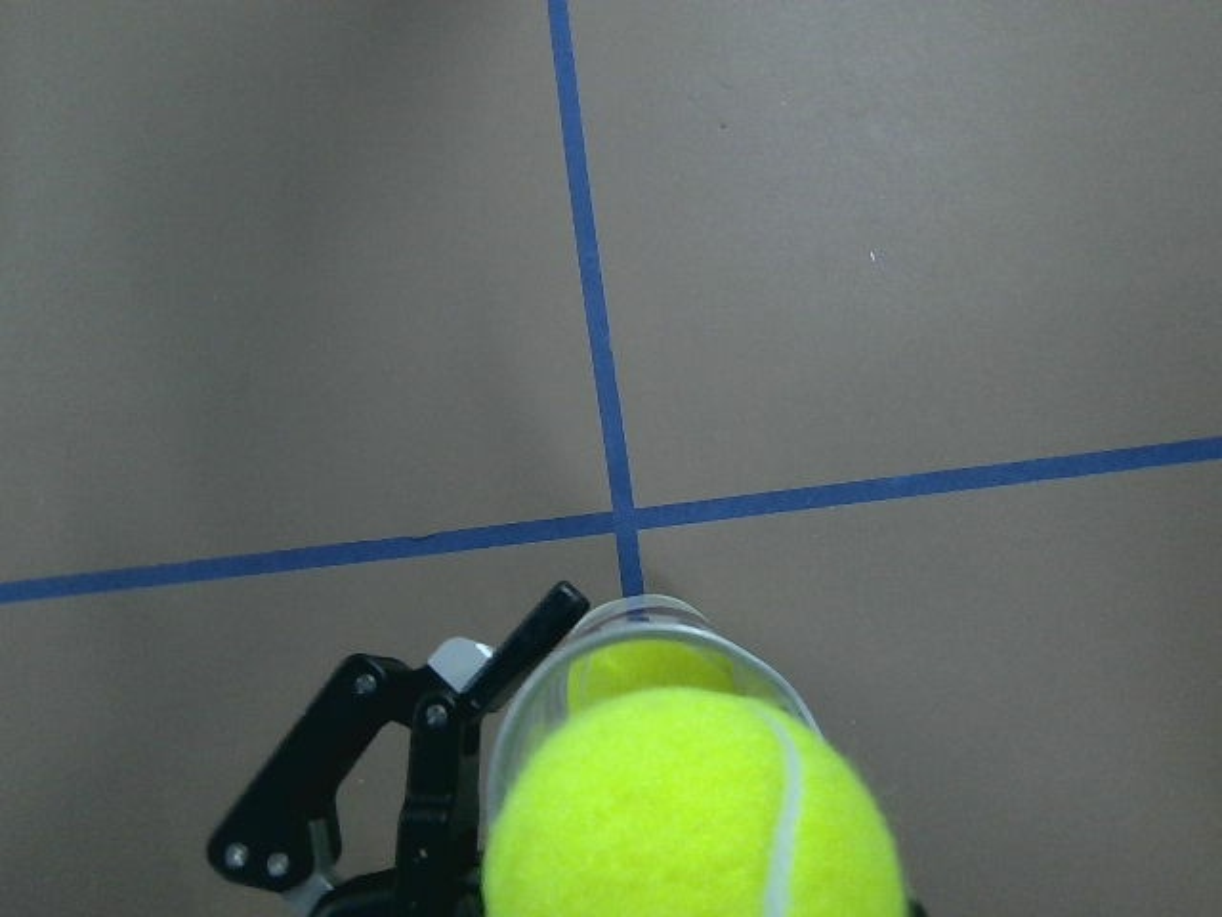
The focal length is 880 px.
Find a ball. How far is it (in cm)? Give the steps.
Position in the image: (676, 801)
Endpoints: (505, 802), (873, 802)
Size in pixels = 873 − 505 = 368 px
True size ≈ 6.4 cm
Depth = focal length × true size / size in pixels = 880 × 6.4 / 368 = 15.3 cm
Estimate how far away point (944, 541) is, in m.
0.40
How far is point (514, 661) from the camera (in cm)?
22.1
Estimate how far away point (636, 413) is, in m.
0.41
